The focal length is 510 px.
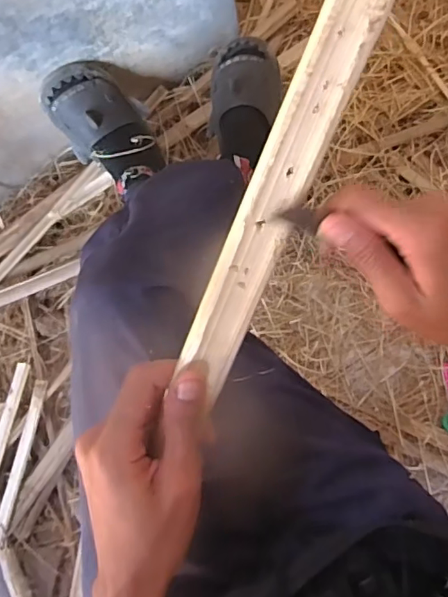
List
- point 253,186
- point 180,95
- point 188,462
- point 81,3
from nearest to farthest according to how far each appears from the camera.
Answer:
point 253,186
point 188,462
point 81,3
point 180,95

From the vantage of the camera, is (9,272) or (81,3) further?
(9,272)

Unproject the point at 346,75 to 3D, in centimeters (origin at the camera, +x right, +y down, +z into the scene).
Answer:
(6.4, -11.7, 25.3)

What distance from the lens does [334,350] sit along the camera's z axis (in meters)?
0.941

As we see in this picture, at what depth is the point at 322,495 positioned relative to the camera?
540 millimetres

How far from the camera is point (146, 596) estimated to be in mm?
340

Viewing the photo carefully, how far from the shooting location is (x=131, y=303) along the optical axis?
0.463 metres

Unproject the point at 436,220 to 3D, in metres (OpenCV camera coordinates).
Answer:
(0.115, -0.043, 0.268)

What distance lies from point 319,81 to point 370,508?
0.427 meters

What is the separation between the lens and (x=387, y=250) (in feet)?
0.951

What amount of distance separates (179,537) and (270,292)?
0.647 meters

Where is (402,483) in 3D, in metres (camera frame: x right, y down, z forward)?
(0.194, 0.196, 0.577)

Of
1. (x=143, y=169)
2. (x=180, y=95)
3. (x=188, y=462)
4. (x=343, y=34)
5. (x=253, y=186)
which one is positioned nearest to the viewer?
(x=343, y=34)

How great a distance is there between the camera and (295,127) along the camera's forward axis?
0.266 m

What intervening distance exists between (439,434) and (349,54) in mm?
790

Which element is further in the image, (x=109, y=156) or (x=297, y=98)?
(x=109, y=156)

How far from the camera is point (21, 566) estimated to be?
36.43 inches

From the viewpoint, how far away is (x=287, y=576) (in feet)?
1.320

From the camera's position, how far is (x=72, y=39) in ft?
2.664

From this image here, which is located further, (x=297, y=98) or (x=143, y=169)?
(x=143, y=169)

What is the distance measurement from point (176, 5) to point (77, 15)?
17.7cm

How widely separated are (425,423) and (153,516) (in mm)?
692

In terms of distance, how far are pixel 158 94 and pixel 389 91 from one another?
0.466 m
